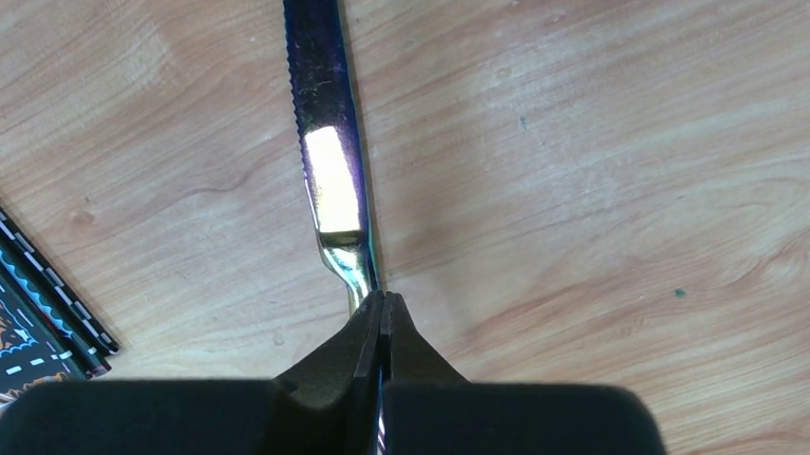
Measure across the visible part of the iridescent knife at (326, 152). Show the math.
Actual span: about 1.9 cm
Opposite edges: (302, 156), (361, 147)
Span in pixels = sqrt((361 - 302)^2 + (156 - 147)^2) = 60 px
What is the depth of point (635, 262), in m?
0.152
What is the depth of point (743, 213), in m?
0.142
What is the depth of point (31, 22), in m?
0.138
